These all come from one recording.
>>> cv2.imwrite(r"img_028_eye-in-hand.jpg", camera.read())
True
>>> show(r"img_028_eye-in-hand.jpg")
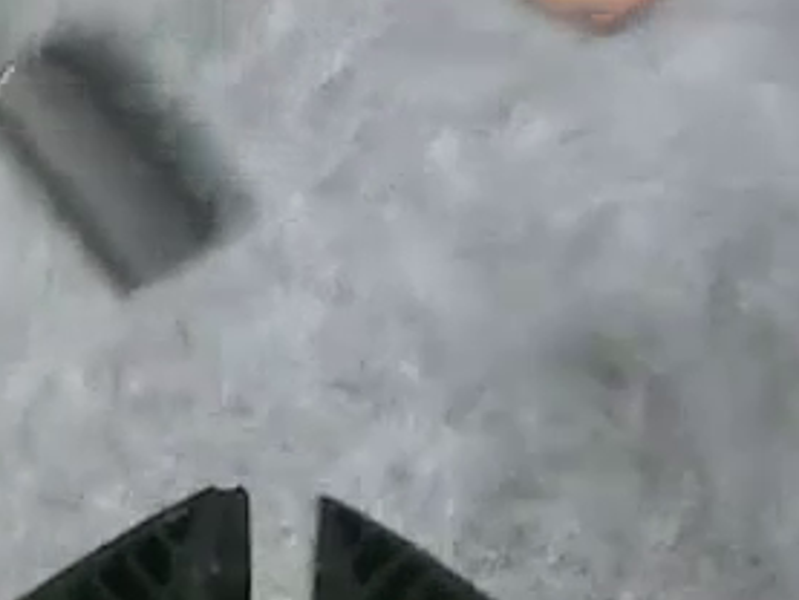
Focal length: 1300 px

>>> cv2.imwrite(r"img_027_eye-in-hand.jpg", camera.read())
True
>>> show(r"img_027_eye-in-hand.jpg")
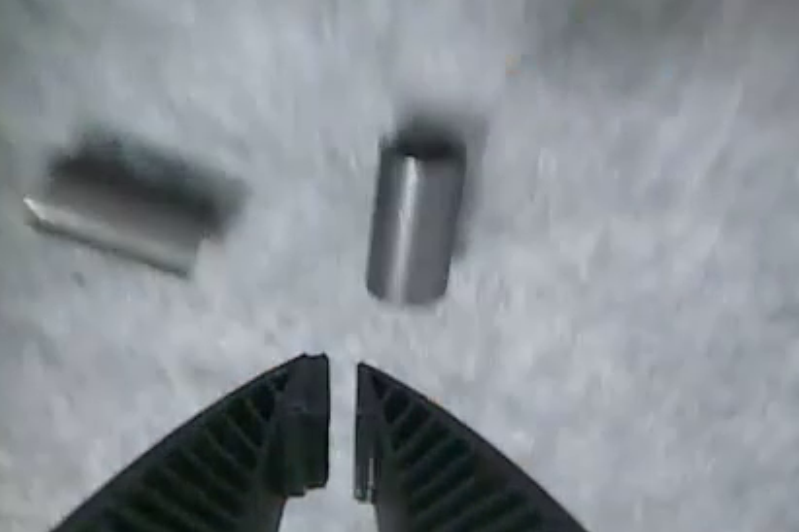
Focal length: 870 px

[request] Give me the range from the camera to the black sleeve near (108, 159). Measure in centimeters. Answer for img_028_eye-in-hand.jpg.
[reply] ~18.6 cm
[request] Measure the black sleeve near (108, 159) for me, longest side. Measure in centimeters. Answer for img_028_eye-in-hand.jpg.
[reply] ~3.7 cm
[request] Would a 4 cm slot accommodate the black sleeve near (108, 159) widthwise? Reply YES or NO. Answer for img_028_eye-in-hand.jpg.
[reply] YES
